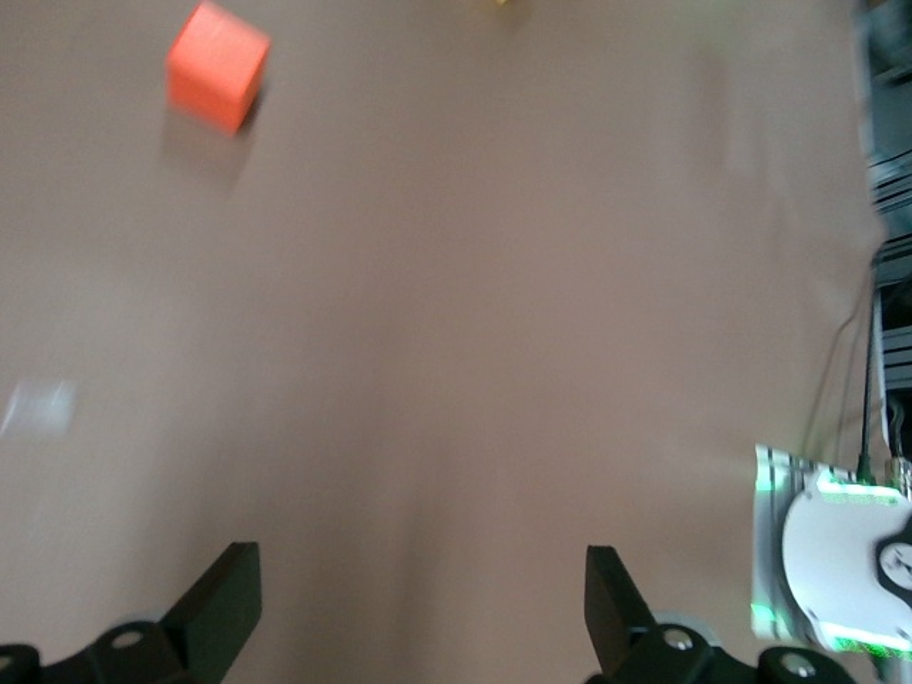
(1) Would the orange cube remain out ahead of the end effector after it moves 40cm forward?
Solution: no
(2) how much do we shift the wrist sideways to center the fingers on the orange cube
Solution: Maybe 15.0cm left.
